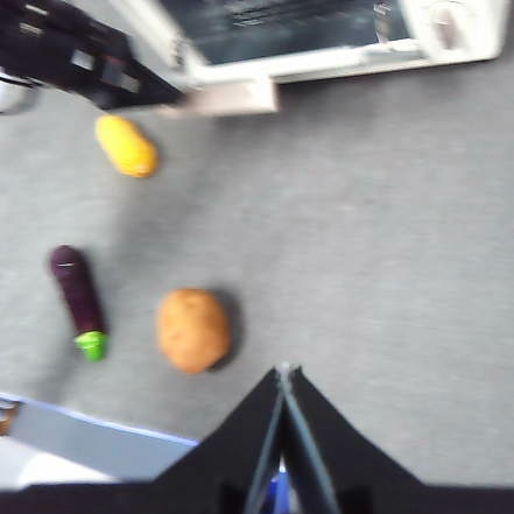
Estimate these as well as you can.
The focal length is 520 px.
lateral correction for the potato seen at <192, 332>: left
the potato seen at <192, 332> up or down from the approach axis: down
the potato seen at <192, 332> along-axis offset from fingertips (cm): 31.6
